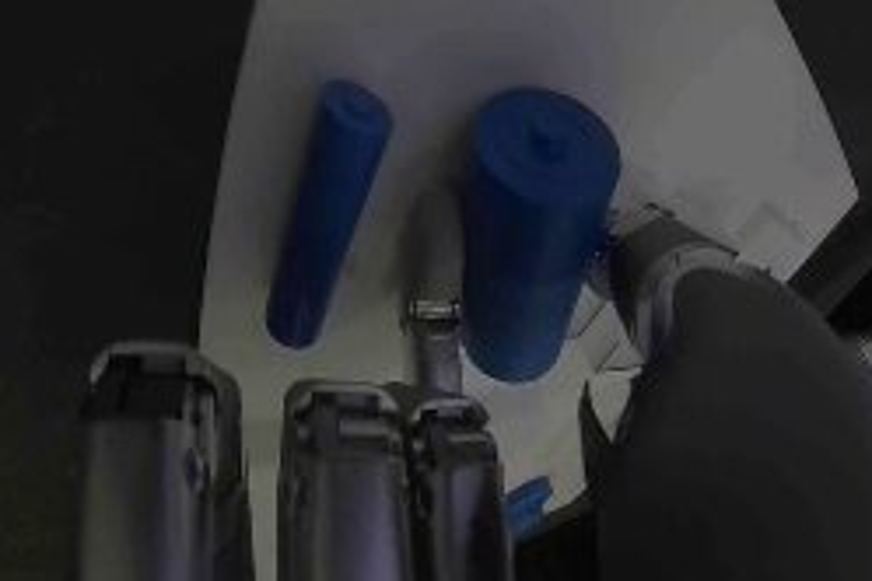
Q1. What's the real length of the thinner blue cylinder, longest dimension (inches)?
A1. 1.9 inches

